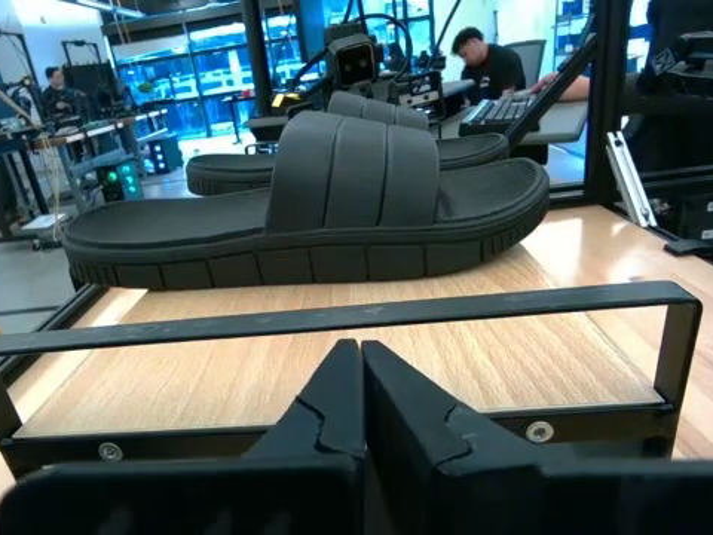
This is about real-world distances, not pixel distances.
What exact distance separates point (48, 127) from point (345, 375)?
4427 mm

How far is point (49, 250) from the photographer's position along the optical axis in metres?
3.647

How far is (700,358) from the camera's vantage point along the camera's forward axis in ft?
1.283

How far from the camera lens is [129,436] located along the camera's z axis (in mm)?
124

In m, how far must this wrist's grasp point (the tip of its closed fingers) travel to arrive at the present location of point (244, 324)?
0.033

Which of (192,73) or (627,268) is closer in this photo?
(627,268)

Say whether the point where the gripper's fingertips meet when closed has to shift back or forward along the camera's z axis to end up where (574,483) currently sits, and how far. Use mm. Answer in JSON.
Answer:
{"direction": "back", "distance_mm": 74}

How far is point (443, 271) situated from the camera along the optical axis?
0.197 m

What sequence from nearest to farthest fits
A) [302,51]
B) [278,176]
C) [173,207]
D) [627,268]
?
[278,176]
[173,207]
[627,268]
[302,51]

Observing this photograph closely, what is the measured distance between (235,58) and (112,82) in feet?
3.731

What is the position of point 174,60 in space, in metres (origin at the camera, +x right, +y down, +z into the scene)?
(-1.643, -1.866, 4.207)

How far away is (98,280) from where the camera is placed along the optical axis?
0.652 feet

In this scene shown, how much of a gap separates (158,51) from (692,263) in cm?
468.6

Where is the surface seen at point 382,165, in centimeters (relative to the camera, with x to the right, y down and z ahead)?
(1.0, -4.0, 19.3)

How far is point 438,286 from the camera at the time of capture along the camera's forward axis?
19.3cm

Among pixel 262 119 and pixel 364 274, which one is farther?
pixel 262 119

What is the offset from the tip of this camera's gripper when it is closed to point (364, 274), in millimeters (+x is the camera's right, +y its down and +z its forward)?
(2, -18, 87)

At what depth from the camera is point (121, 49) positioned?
4.201m

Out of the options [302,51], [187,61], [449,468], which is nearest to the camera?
[449,468]

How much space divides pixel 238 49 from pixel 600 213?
4.188 m

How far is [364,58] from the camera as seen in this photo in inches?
22.42

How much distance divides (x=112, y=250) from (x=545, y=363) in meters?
0.168

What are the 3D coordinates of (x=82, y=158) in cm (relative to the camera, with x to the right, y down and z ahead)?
(-244.2, -97.3, 408.0)

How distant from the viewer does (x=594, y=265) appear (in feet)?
1.840

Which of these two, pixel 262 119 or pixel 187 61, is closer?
pixel 262 119

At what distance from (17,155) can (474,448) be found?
178.76 inches

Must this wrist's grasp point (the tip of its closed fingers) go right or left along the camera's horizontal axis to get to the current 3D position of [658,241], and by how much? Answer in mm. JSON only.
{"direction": "right", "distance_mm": 358}
